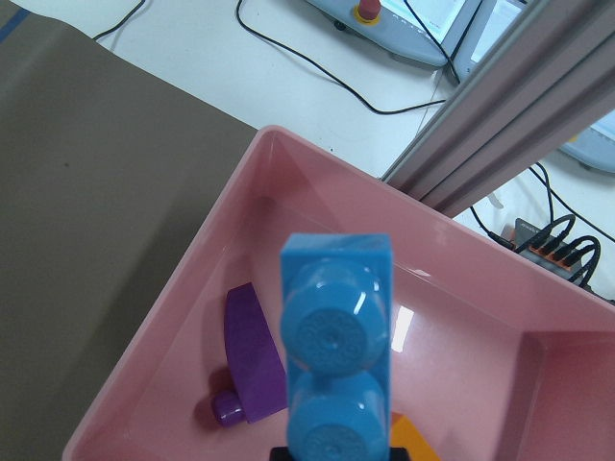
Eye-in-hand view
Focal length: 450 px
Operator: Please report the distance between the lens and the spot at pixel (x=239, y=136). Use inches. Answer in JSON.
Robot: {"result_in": 16.6}
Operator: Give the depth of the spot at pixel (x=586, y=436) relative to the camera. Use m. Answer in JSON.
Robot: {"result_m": 0.329}
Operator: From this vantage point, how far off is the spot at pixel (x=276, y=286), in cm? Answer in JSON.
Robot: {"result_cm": 38.3}
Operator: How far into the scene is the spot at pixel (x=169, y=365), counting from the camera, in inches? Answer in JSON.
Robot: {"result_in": 13.7}
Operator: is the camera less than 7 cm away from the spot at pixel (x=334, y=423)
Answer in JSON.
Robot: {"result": false}
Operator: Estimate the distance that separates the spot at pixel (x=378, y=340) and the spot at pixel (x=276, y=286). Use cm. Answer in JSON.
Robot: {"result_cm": 27.3}
